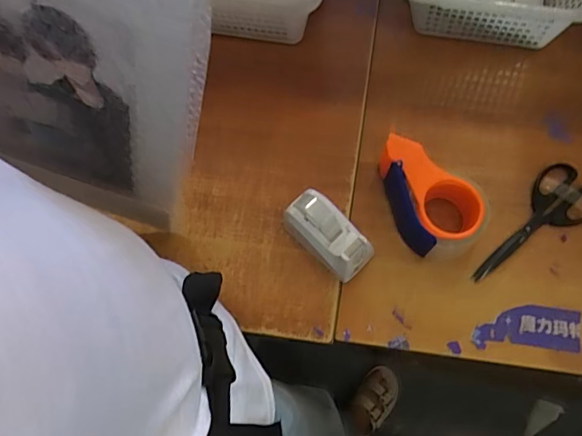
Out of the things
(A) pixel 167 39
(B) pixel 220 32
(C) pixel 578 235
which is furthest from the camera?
(B) pixel 220 32

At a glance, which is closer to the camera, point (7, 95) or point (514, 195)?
point (7, 95)

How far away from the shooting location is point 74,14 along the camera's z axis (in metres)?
0.363

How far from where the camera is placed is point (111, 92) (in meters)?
0.422

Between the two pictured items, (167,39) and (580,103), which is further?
(580,103)

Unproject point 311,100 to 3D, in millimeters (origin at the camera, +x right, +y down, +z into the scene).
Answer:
(31, -172, 706)

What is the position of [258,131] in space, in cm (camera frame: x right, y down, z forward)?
(-4.6, -12.3, 68.7)

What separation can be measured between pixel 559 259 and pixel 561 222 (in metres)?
0.050

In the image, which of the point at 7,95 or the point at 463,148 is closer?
the point at 7,95

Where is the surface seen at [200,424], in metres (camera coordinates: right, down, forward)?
(-0.059, 0.136, 0.314)

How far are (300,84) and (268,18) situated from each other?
0.356 feet

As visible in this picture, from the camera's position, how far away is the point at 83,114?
45.8cm

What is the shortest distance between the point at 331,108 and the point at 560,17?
321mm

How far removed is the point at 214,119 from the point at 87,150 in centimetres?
22.9

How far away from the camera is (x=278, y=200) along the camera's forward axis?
62.3 cm

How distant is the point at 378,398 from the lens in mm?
1165

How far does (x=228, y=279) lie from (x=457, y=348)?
11.31 inches

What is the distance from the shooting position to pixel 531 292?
1.797ft

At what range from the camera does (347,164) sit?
2.077 ft

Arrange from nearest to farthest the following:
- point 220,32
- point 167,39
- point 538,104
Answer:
1. point 167,39
2. point 538,104
3. point 220,32

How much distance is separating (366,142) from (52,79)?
0.373m

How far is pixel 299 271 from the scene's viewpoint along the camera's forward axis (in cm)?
59.2

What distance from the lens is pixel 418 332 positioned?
21.55 inches
